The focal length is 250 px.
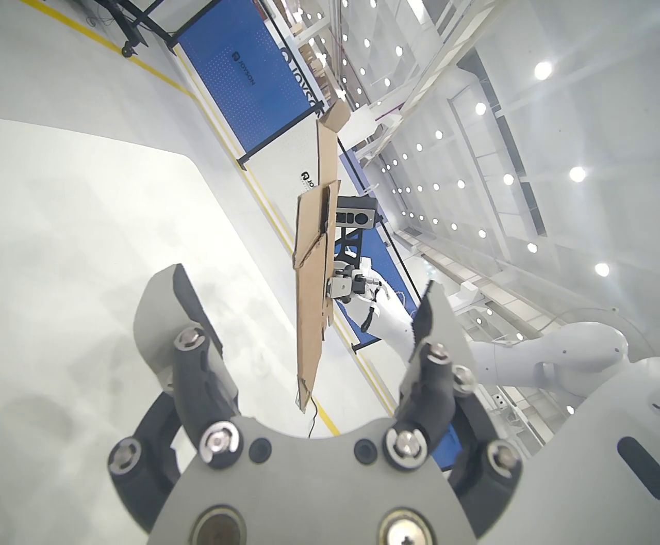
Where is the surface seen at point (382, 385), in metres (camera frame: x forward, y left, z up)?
(3.709, -1.025, -1.648)

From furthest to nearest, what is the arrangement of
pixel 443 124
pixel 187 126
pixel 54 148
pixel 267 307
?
pixel 443 124, pixel 187 126, pixel 267 307, pixel 54 148

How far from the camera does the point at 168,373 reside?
78 mm

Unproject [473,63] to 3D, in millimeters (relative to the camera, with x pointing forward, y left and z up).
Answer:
(3553, -2457, 3308)

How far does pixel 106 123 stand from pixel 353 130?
17.052 feet

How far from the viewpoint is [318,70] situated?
16.768 feet

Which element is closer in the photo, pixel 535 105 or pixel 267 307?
pixel 267 307

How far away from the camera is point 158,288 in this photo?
0.089 meters

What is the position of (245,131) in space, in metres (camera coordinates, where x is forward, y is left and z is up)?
(2.756, 0.793, 1.657)

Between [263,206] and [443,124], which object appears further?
[443,124]

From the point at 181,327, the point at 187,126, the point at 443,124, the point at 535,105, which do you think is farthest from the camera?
the point at 443,124

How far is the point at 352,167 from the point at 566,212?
3.581 m

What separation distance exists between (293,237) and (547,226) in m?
4.402

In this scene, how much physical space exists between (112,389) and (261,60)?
10.838 ft

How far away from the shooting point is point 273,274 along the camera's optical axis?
93.20 inches

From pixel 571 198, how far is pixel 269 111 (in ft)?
14.384

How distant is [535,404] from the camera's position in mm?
4420

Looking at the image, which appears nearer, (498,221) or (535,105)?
(535,105)

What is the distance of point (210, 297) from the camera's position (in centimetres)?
44.8

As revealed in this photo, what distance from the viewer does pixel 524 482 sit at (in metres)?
0.286

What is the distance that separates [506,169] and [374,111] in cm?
290.1

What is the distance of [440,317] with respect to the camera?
10.0 cm

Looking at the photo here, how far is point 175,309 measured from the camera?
85 mm
